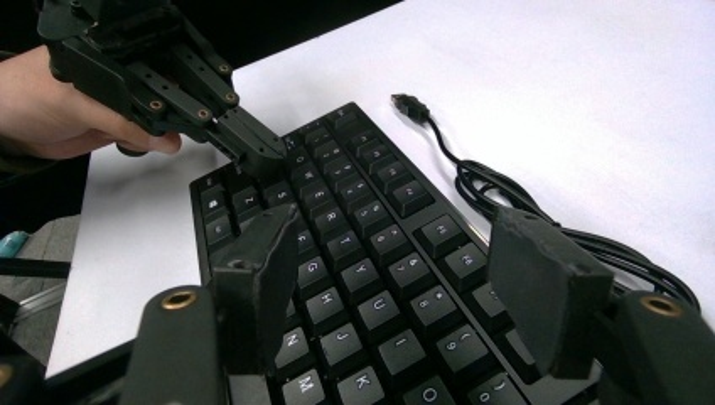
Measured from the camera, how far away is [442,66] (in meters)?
0.301

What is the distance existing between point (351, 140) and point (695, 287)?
0.174 metres

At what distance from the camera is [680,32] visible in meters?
0.253

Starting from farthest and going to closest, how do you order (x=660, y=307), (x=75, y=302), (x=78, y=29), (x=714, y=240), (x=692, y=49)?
(x=692, y=49) → (x=75, y=302) → (x=78, y=29) → (x=714, y=240) → (x=660, y=307)

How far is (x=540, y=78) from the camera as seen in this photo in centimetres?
25.8

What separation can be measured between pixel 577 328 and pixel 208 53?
231 millimetres

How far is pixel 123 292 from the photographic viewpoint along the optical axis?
8.38 inches

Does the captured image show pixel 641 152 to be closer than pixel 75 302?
Yes

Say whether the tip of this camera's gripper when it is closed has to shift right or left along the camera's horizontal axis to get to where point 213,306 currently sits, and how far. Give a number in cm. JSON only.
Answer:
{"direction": "left", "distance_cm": 3.4}

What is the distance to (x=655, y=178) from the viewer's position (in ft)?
0.594

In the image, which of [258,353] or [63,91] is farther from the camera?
[63,91]

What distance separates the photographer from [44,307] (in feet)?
3.814

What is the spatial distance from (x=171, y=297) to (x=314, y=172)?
154 mm

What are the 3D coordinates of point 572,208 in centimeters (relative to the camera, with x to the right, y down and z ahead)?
(10.6, 0.3, 18.0)

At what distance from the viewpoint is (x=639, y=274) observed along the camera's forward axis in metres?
0.141

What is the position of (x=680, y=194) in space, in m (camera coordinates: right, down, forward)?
(0.152, -0.004, 0.172)

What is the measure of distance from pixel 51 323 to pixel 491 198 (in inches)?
55.85

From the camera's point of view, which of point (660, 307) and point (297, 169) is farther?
point (297, 169)

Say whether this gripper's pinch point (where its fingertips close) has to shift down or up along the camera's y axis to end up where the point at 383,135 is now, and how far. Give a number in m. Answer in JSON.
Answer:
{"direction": "up", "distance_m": 0.048}

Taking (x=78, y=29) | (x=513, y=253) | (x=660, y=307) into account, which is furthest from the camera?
(x=78, y=29)

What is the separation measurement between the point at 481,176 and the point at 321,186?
87 millimetres

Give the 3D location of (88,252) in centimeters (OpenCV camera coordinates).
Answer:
(-18.1, 3.4, 24.5)

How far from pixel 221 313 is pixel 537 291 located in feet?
0.207

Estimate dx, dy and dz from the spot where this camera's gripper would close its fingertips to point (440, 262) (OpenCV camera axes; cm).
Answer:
(2.6, 1.9, 4.2)

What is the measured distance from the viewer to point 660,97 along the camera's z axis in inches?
8.58

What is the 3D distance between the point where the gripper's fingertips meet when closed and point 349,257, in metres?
0.060

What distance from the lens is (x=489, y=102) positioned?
25.4 centimetres
